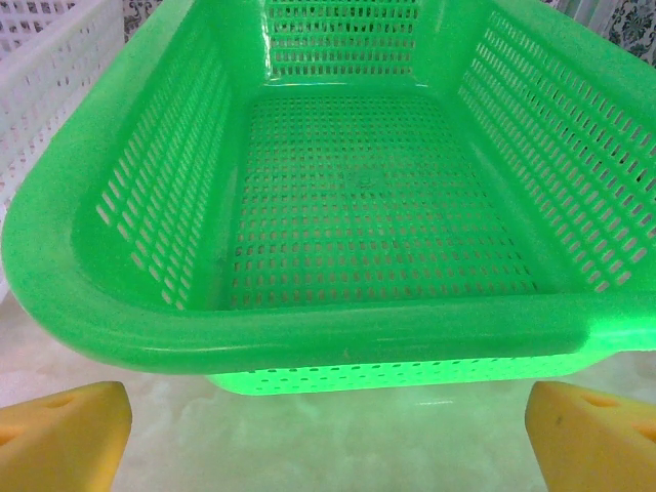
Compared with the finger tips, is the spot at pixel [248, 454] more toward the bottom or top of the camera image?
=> bottom
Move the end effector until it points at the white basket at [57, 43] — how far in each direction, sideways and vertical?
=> 5.2 inches to the left and 3.1 inches up
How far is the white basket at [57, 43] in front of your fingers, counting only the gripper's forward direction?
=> ~6.0 inches
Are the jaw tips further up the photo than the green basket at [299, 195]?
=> no
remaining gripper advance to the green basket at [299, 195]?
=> ~7.8 inches
